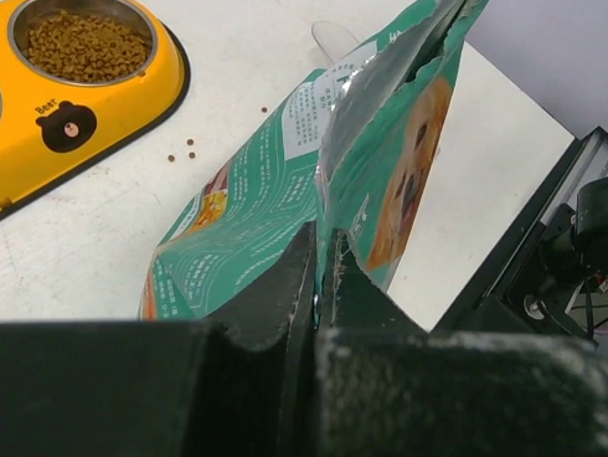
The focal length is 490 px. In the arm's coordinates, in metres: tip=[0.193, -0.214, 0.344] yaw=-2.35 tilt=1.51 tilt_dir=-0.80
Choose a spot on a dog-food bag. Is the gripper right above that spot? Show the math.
Dog-food bag: at (235, 230)
Spot straight below the gripper: (205, 414)
Offset right in the image ≈ -0.017 m (as if seen from straight overhead; perspective puts the point's pixel right of the landing spot)
Offset up in the image ≈ 0.062 m
Image right, in the arm's axes = (cos(yaw), sin(yaw)) = (cos(-2.35), sin(-2.35)) = (-0.703, -0.711)
Image up, in the arm's axes = (-sin(yaw), cos(yaw)) = (0.711, -0.703)
Move = offset right × image right + offset up × image up = -0.017 × (-0.703, -0.711) + 0.062 × (0.711, -0.703) = (0.056, -0.031) m
Target = tip + move = (0.193, -0.214) + (0.056, -0.031) = (0.249, -0.245) m
Length of the move = √(0.056² + (-0.031)²) = 0.064 m
Lined up (within 0.02 m)? 0.064 ≥ 0.02, so no
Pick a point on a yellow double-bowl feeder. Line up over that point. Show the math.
Yellow double-bowl feeder: at (55, 126)
Spot straight below the gripper: (205, 414)
Offset right in the image ≈ -0.180 m
Offset up in the image ≈ 0.220 m
Image right, in the arm's axes = (cos(yaw), sin(yaw)) = (cos(-2.35), sin(-2.35)) = (-0.703, -0.711)
Image up, in the arm's axes = (-sin(yaw), cos(yaw)) = (0.711, -0.703)
Move = offset right × image right + offset up × image up = -0.180 × (-0.703, -0.711) + 0.220 × (0.711, -0.703) = (0.283, -0.027) m
Target = tip + move = (0.193, -0.214) + (0.283, -0.027) = (0.476, -0.241) m
Length of the move = √(0.283² + (-0.027)²) = 0.284 m
Lined up to begin with (within 0.02 m)? 0.284 ≥ 0.02, so no
